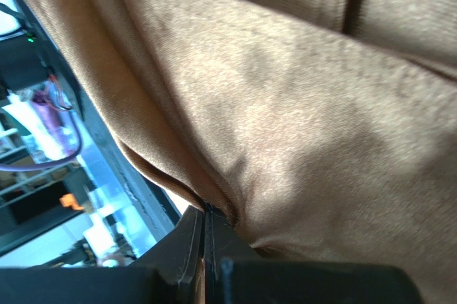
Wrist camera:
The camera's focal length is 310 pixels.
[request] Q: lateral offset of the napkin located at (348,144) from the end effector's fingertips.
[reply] right by 3.6 centimeters
